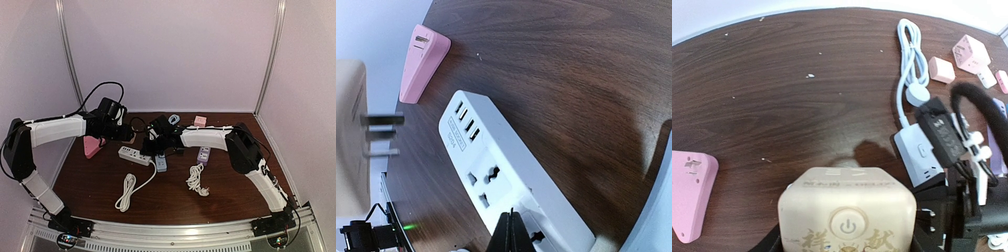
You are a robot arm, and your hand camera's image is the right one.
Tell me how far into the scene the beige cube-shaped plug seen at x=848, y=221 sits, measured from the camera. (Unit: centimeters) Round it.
Estimated at 6 centimetres.
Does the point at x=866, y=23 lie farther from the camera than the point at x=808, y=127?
yes
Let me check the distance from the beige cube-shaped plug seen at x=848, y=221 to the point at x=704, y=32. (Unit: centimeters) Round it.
They're about 45 centimetres apart.
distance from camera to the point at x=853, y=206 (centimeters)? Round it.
Its depth is about 6 centimetres.
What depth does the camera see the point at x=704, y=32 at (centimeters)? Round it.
26 centimetres, roughly.
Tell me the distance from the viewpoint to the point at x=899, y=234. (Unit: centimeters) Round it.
I'd estimate 6 centimetres.
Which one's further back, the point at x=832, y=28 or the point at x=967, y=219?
The point at x=832, y=28 is more distant.
